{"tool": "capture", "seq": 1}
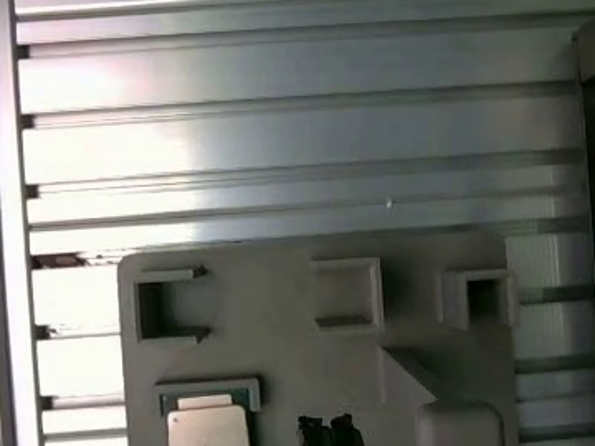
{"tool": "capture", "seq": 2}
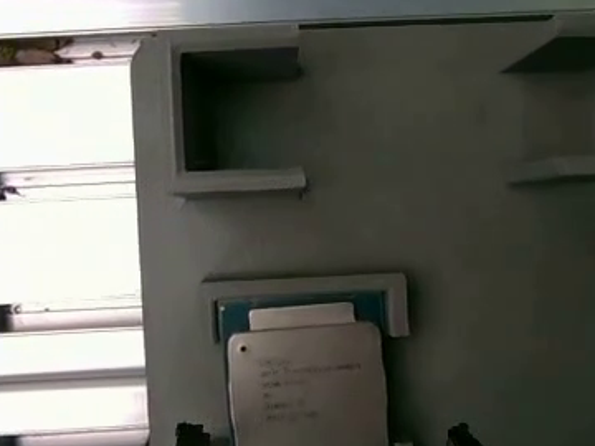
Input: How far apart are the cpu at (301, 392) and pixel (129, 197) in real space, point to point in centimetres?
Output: The distance is about 7.6 cm.
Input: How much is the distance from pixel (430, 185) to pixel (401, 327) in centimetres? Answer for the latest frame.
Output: That's roughly 4.3 cm.
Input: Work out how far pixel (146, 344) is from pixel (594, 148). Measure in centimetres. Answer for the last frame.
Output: Approximately 14.4 cm.
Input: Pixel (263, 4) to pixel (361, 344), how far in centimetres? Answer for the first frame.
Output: About 20.0 cm apart.
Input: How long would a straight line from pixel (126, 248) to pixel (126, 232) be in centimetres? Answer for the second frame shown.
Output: roughly 0.5 cm
